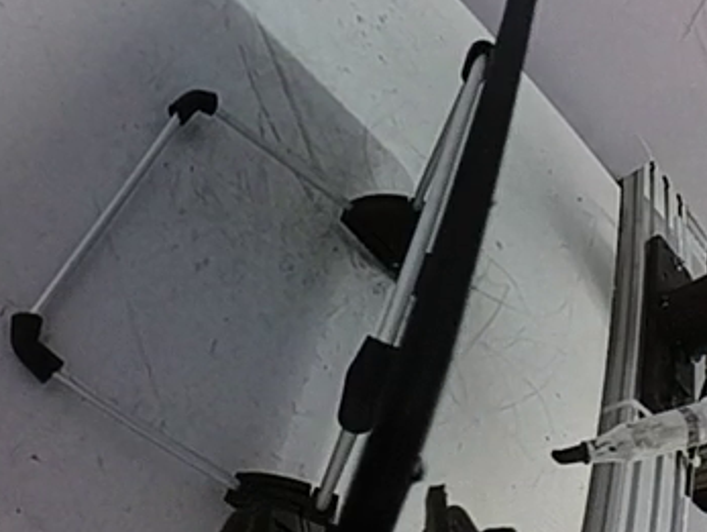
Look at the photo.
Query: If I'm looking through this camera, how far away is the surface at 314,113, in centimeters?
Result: Roughly 39 centimeters from the viewpoint.
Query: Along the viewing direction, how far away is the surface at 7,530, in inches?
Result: Estimated at 8 inches.
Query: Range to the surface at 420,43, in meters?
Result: Around 0.50 meters.
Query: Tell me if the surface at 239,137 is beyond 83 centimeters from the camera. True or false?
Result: false
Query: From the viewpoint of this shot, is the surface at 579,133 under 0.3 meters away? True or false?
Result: false
